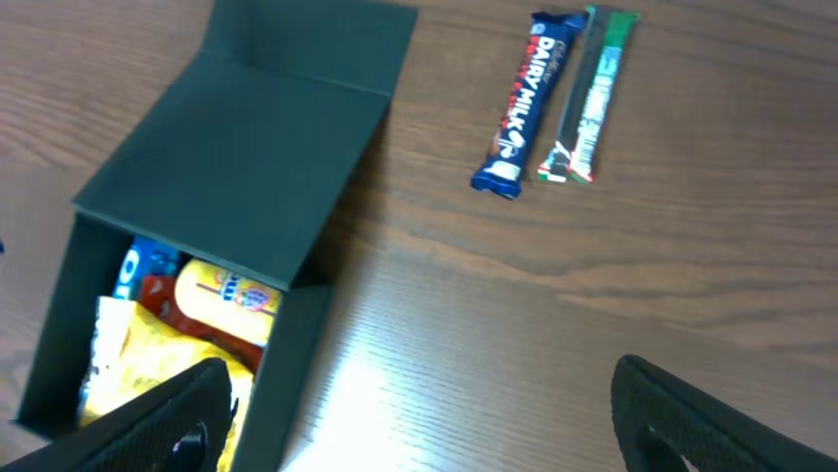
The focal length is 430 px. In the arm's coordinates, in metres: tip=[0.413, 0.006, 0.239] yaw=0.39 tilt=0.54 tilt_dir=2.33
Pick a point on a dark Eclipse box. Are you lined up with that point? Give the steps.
Dark Eclipse box: pixel (219, 182)
Where the gripper would land: (482, 299)
Offset right in the image ~ -0.197 m
Offset up in the image ~ 0.089 m
Image right, in the arm's axes = (cos(yaw), sin(yaw)) = (cos(0.39), sin(0.39)) = (0.925, 0.380)
Image up, in the arm's axes = (-sin(yaw), cos(yaw)) = (-0.380, 0.925)
Move = offset right * image right + offset up * image up = -0.197 * (0.925, 0.380) + 0.089 * (-0.380, 0.925) = (-0.216, 0.007) m
Target = tip + move = (0.413, 0.006) + (-0.216, 0.007) = (0.197, 0.013) m
Length of the move = sqrt((-0.216)**2 + 0.007**2) = 0.216 m
Lined up (within 0.02 m)? 0.216 >= 0.02, so no
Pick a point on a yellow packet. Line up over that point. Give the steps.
Yellow packet: pixel (144, 353)
Where the gripper would land: (482, 299)
Offset right in the image ~ -0.256 m
Offset up in the image ~ -0.045 m
Image right, in the arm's axes = (cos(yaw), sin(yaw)) = (cos(0.39), sin(0.39)) = (0.925, 0.380)
Image up, in the arm's axes = (-sin(yaw), cos(yaw)) = (-0.380, 0.925)
Move = offset right * image right + offset up * image up = -0.256 * (0.925, 0.380) + (-0.045) * (-0.380, 0.925) = (-0.220, -0.139) m
Target = tip + move = (0.413, 0.006) + (-0.220, -0.139) = (0.193, -0.133) m
Length of the move = sqrt((-0.220)**2 + (-0.139)**2) = 0.260 m
Lined up already (within 0.02 m)? 0.260 >= 0.02, so no
